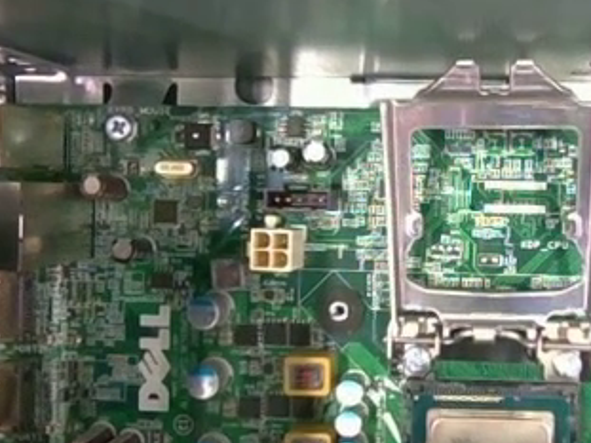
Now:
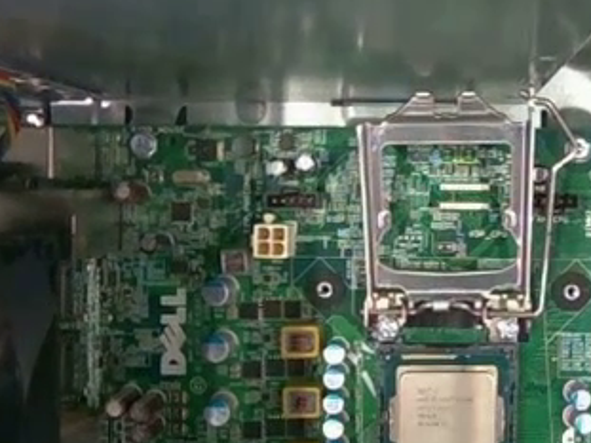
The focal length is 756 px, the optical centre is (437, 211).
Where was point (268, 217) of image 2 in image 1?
[271, 220]
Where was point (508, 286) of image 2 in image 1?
[570, 310]
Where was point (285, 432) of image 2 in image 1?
out of view
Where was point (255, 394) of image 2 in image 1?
[253, 438]
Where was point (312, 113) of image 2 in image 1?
[328, 91]
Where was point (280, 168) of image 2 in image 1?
[285, 158]
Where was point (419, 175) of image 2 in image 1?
[458, 170]
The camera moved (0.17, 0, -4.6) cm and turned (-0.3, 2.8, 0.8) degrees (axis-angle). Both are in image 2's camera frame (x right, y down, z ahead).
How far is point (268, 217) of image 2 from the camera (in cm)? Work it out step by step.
In image 1: (271, 220)
Lens distortion: small
Without the rotation = (271, 220) rotated by (0.3, -2.8, -0.8) degrees = (232, 219)
Parallax in x = 232 - 268 = -36 px
Pixels from centre = 232 - 437 = -205 px
Depth = (focal length * move right - pixels from centre * move ahead) / parallax = (756 * 0.17 - (-205) * (-4.6)) / (-36) = (128.52 - 943) / (-36) = -814.48 / (-36) = 22.6 cm
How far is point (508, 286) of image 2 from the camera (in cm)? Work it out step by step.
In image 1: (570, 310)
Lens distortion: small
Without the rotation = (570, 310) rotated by (0.3, -2.8, -0.8) degrees = (533, 304)
Parallax in x = 533 - 508 = 25 px
Pixels from centre = 533 - 437 = 96 px
Depth = (focal length * move right - pixels from centre * move ahead) / parallax = (756 * 0.17 - 96 * (-4.6)) / 25 = (128.52 - (-441.6)) / 25 = 570.12 / 25 = 22.8 cm
